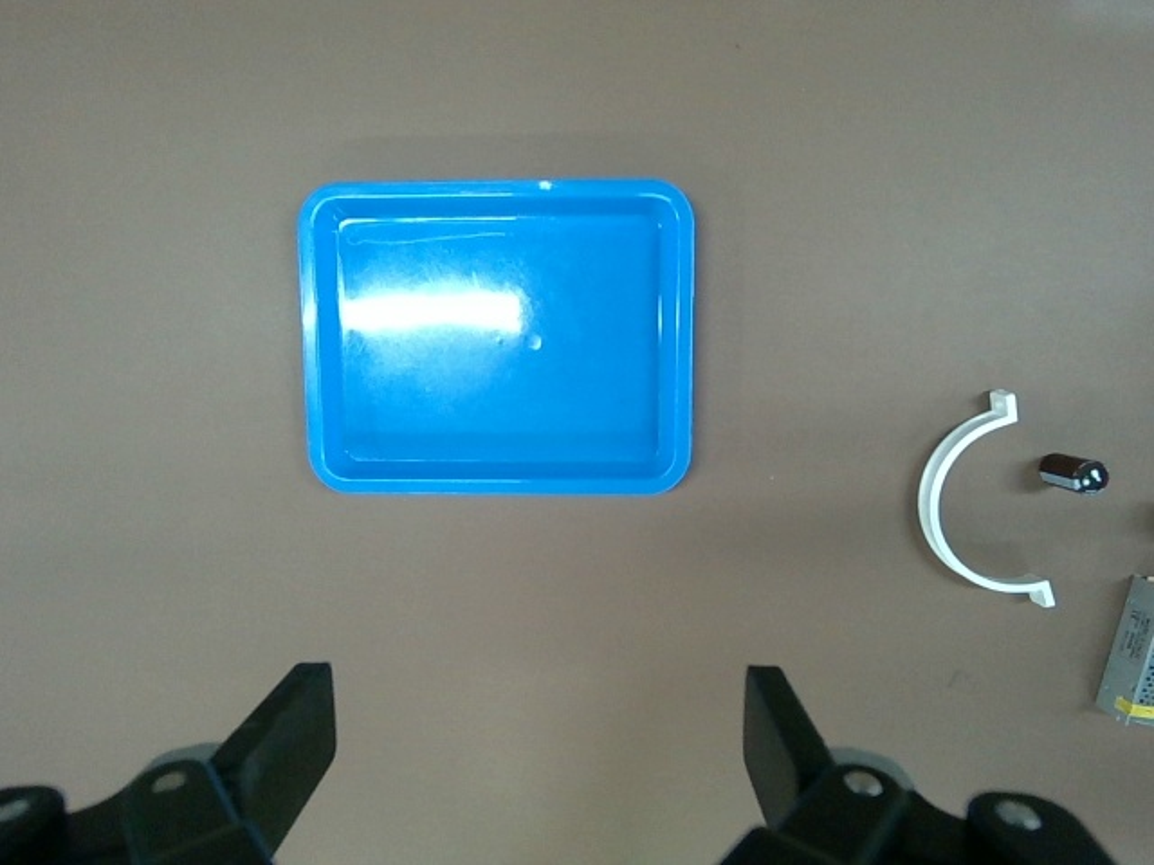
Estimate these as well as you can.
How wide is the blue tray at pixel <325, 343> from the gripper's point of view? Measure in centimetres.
Best guess: 33.3 cm.
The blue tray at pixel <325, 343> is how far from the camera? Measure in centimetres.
I'd say 61.0 cm.
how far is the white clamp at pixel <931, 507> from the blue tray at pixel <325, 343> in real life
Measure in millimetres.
549 mm or so.
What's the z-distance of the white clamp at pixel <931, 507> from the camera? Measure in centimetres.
Roughly 60.9 cm from the viewpoint.
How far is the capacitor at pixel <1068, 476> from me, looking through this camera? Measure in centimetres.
The camera is 58.7 cm from the capacitor at pixel <1068, 476>.
